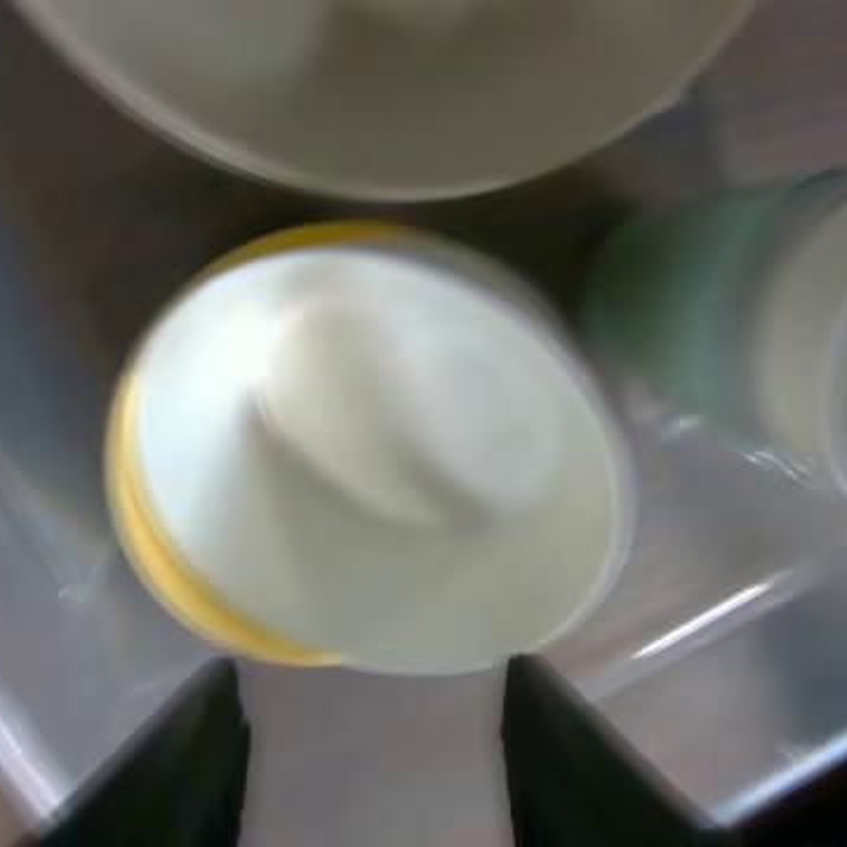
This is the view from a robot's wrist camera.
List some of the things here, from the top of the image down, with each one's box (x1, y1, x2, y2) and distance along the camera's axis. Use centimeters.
1. white bowl: [16, 0, 753, 200], 20.1 cm
2. white bowl: [134, 235, 635, 673], 21.7 cm

